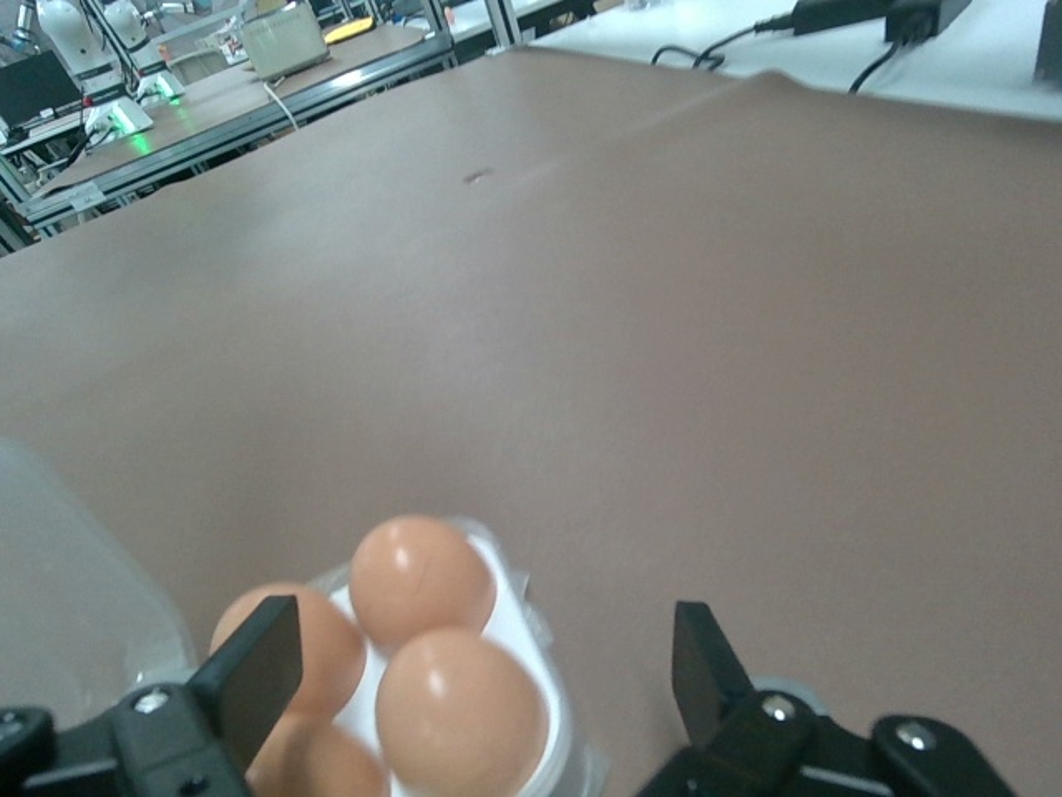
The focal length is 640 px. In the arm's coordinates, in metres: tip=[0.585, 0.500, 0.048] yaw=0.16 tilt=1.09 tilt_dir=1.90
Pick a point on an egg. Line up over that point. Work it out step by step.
Egg: at (462, 721)
Spot straight below the gripper: (498, 643)
Offset right in the picture ≈ -0.006 m
Offset up in the picture ≈ -0.021 m
Picture right, in the arm's axes = (cos(yaw), sin(yaw)) = (cos(0.16), sin(0.16)) = (0.987, 0.159)
Picture up, in the arm's axes = (-sin(yaw), cos(yaw)) = (-0.159, 0.987)
Move = offset right × picture right + offset up × picture up = -0.006 × (0.987, 0.159) + (-0.021) × (-0.159, 0.987) = (-0.003, -0.022) m
Goal = tip + move = (0.585, 0.500) + (-0.003, -0.022) = (0.582, 0.478) m
Length of the move = √((-0.003)² + (-0.022)²) = 0.022 m
Lined up before moving (within 0.02 m)? 0.022 ≥ 0.02, so no
